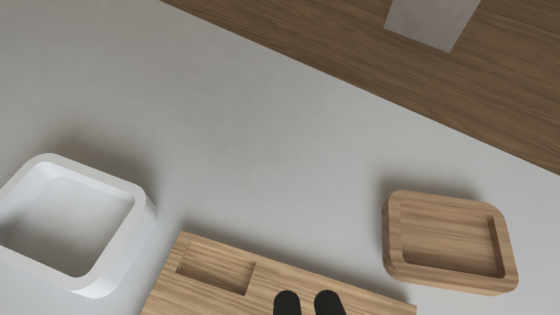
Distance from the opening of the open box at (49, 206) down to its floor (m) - 0.023 meters
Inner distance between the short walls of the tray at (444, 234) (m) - 0.072 meters
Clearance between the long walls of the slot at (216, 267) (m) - 0.024 meters
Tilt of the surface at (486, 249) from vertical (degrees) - 90°
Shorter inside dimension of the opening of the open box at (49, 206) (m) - 0.062 meters
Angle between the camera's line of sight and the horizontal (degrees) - 58°
